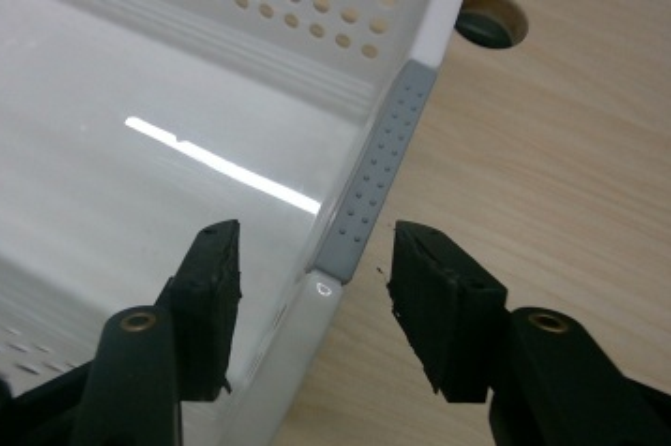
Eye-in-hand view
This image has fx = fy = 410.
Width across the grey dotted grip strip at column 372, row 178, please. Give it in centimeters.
1.1
